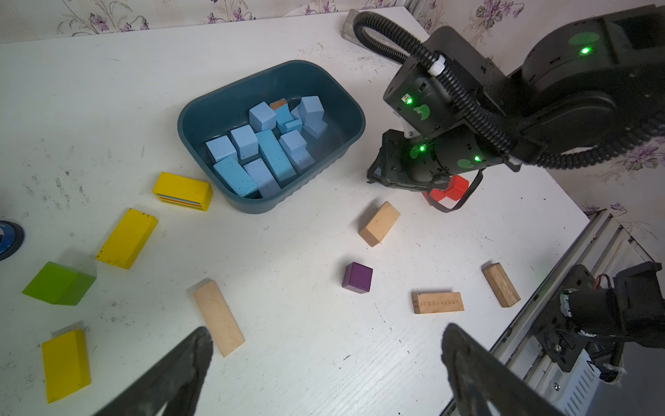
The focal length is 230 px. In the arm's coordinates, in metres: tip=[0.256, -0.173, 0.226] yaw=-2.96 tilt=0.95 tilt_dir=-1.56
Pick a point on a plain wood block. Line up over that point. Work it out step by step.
Plain wood block: pixel (222, 327)
Spot straight below the gripper: (286, 331)
Error right in the picture ≈ -0.071 m
Error up in the picture ≈ 0.005 m
Picture right, in the arm's axes = (cos(yaw), sin(yaw)) = (cos(-2.96), sin(-2.96)) = (-0.984, -0.181)
Picture up, in the arm's axes = (-sin(yaw), cos(yaw)) = (0.181, -0.984)
Move = error right × picture right + error up × picture up = -0.071 × (-0.984, -0.181) + 0.005 × (0.181, -0.984) = (0.071, 0.008) m
New position = tip + move = (0.256, -0.173) + (0.071, 0.008) = (0.327, -0.165) m
Distance to move = √(0.071² + 0.008²) = 0.071 m
Lined up to begin with (within 0.02 m)? 0.071 ≥ 0.02, so no
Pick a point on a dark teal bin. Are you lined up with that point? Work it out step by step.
Dark teal bin: pixel (215, 113)
Spot straight below the gripper: (286, 331)
Error right in the picture ≈ -0.124 m
Error up in the picture ≈ 0.261 m
Picture right, in the arm's axes = (cos(yaw), sin(yaw)) = (cos(-2.96), sin(-2.96)) = (-0.984, -0.181)
Picture up, in the arm's axes = (-sin(yaw), cos(yaw)) = (0.181, -0.984)
Move = error right × picture right + error up × picture up = -0.124 × (-0.984, -0.181) + 0.261 × (0.181, -0.984) = (0.169, -0.234) m
New position = tip + move = (0.256, -0.173) + (0.169, -0.234) = (0.425, -0.407) m
Distance to move = √(0.169² + (-0.234)²) = 0.289 m
Lined up (within 0.02 m)? 0.289 ≥ 0.02, so no
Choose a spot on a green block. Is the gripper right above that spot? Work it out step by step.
Green block: pixel (59, 285)
Spot straight below the gripper: (286, 331)
Error right in the picture ≈ -0.222 m
Error up in the picture ≈ 0.038 m
Picture right, in the arm's axes = (cos(yaw), sin(yaw)) = (cos(-2.96), sin(-2.96)) = (-0.984, -0.181)
Picture up, in the arm's axes = (-sin(yaw), cos(yaw)) = (0.181, -0.984)
Move = error right × picture right + error up × picture up = -0.222 × (-0.984, -0.181) + 0.038 × (0.181, -0.984) = (0.225, 0.003) m
New position = tip + move = (0.256, -0.173) + (0.225, 0.003) = (0.481, -0.170) m
Distance to move = √(0.225² + 0.003²) = 0.225 m
Lined up (within 0.02 m)? 0.225 ≥ 0.02, so no
